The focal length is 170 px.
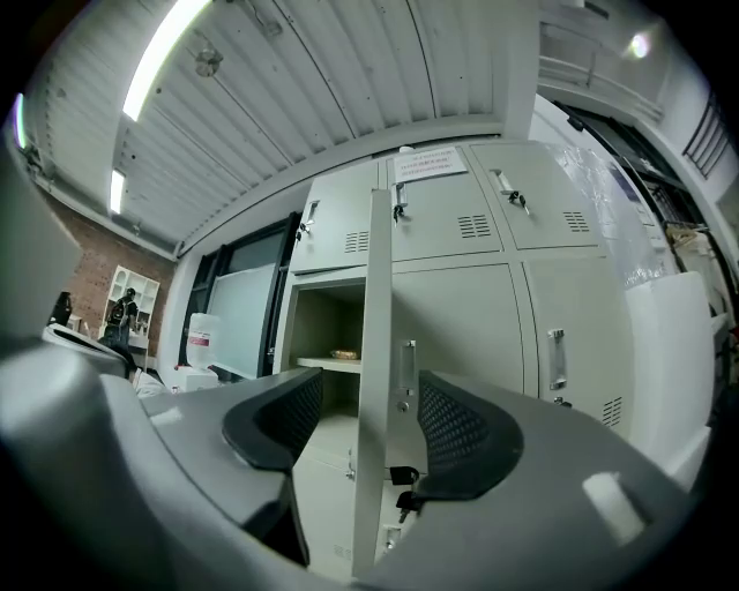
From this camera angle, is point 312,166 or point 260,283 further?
point 260,283

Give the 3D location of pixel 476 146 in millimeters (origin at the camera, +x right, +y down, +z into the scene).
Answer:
(355, -481, 424)

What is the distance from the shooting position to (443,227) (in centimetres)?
38.0

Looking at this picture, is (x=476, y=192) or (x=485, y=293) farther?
(x=476, y=192)

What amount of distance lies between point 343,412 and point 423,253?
0.614m

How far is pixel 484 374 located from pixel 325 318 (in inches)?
21.16

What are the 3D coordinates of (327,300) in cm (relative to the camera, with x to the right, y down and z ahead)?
(-16.3, 3.8, 66.4)

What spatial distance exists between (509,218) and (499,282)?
16.9cm

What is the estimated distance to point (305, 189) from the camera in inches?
59.91

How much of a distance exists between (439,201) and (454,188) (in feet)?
0.206

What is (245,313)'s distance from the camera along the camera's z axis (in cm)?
172.0

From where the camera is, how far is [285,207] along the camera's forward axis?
5.693 feet

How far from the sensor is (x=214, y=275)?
2.242 m

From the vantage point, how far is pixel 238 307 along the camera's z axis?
180.8cm

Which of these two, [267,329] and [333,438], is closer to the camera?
[333,438]

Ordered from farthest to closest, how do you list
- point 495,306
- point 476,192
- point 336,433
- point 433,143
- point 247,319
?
point 247,319
point 433,143
point 336,433
point 476,192
point 495,306

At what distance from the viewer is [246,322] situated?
1.666 metres

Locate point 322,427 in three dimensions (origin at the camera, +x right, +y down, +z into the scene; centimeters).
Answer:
(-14.0, 41.2, 43.6)

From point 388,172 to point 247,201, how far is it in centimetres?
216.0

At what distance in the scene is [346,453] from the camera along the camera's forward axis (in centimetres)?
31.7

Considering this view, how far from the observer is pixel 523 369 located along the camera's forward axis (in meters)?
0.239

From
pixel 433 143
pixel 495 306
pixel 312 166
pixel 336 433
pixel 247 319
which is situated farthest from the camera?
pixel 247 319

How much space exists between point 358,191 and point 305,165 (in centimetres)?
146.2
